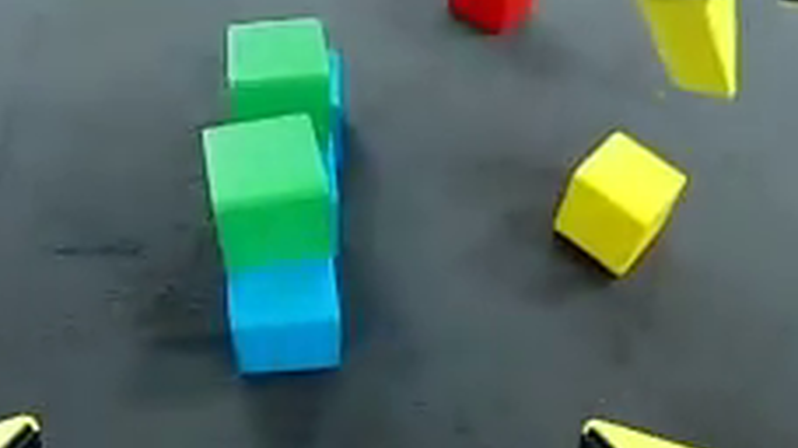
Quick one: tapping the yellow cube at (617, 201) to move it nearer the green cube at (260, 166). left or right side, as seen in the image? Right.
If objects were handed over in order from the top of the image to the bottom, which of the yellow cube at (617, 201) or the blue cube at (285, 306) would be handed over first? The yellow cube.
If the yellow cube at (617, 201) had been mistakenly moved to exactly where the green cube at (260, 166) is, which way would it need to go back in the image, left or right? Right.
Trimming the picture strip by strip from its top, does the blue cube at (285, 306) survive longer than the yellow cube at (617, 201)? Yes.
